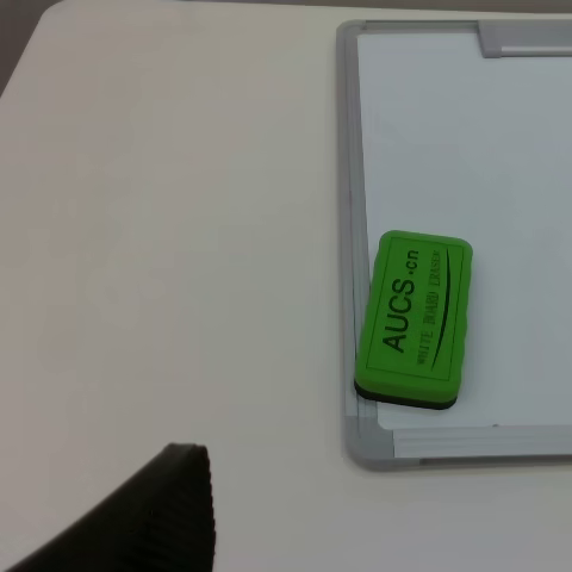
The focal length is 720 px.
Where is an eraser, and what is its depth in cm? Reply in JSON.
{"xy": [414, 319], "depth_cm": 40.9}
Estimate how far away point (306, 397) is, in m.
0.404
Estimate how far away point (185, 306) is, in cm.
43.5
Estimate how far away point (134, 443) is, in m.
0.384
